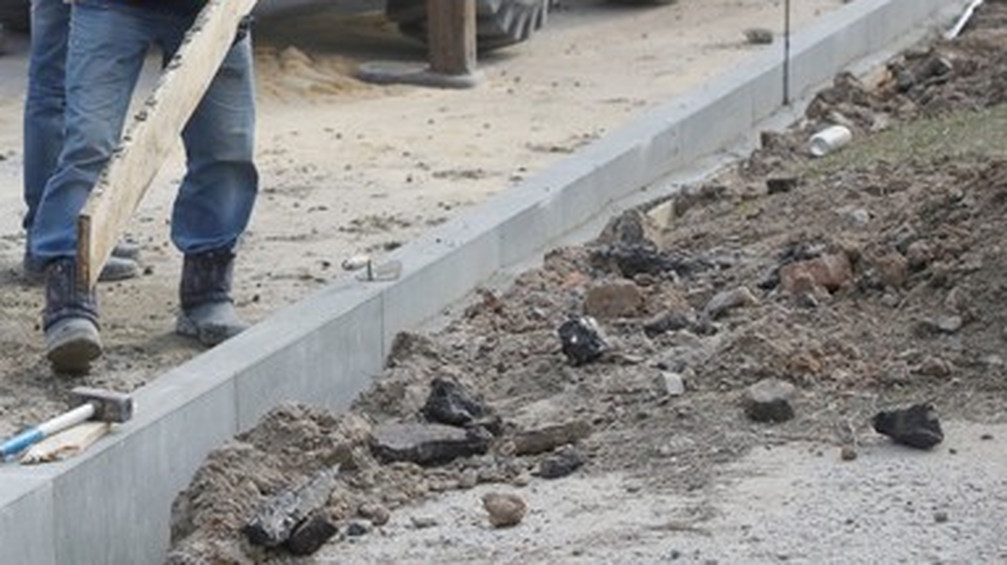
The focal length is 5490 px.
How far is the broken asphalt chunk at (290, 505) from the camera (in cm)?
1119.8
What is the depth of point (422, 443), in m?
12.367
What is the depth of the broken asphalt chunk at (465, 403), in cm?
1279.9
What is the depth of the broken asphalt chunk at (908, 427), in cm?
1172.2
